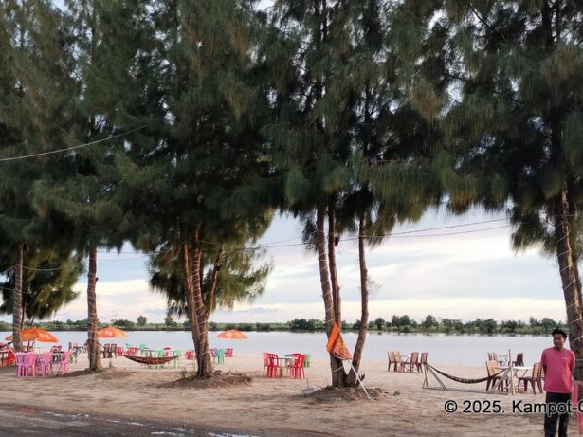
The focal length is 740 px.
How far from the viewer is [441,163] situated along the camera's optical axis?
1285cm

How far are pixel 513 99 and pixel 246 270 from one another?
12.9m

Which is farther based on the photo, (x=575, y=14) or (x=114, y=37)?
(x=114, y=37)

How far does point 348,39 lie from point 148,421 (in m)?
8.83

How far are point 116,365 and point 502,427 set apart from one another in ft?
83.6

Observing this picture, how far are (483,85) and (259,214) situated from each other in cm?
625

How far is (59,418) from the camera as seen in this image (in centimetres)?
1272

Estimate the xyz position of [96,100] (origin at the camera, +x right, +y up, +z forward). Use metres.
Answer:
(-5.17, 3.11, 19.23)

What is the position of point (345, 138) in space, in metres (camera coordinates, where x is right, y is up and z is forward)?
(1.14, 1.69, 15.83)

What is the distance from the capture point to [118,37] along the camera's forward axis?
19.9 meters

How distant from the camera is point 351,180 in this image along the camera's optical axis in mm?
14472

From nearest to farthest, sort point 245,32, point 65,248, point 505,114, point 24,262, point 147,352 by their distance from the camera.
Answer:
point 505,114 → point 245,32 → point 65,248 → point 24,262 → point 147,352

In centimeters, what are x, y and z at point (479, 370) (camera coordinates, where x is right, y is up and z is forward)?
(779, -632, 3153)

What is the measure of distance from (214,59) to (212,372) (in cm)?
896

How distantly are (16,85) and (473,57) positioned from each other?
1816 cm

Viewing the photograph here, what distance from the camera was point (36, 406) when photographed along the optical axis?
1496 centimetres

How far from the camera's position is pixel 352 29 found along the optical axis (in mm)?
16051

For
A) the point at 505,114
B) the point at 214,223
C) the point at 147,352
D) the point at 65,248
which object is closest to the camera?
the point at 505,114

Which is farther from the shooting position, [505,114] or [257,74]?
[257,74]

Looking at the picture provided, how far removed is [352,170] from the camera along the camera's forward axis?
14.2 m

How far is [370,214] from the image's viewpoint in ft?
55.5

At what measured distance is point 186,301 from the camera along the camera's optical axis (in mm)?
22471

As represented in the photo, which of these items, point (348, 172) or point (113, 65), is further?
point (113, 65)
